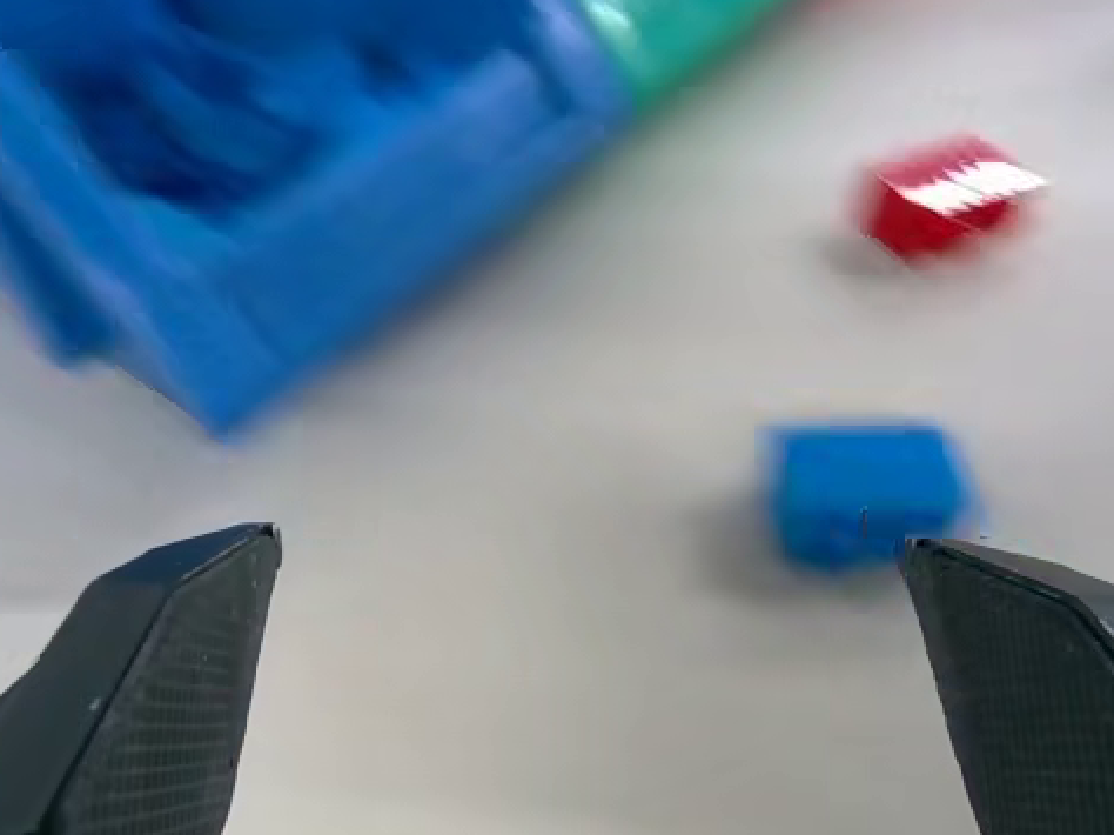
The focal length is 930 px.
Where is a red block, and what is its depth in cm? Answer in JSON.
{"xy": [955, 194], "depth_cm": 20.5}
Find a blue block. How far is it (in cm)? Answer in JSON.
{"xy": [212, 149], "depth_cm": 23.0}
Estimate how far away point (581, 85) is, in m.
0.194
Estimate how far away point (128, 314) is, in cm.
15.3
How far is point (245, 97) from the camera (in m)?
0.235
